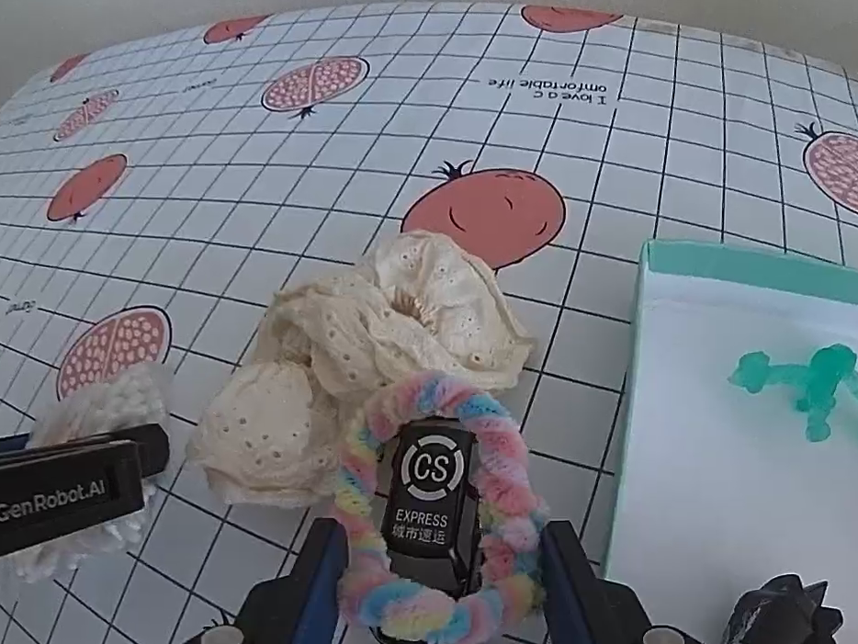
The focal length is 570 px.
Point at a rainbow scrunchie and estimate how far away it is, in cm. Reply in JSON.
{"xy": [407, 610], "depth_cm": 10.7}
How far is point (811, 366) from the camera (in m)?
0.16
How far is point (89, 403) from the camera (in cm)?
18.6
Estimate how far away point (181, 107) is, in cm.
34.6
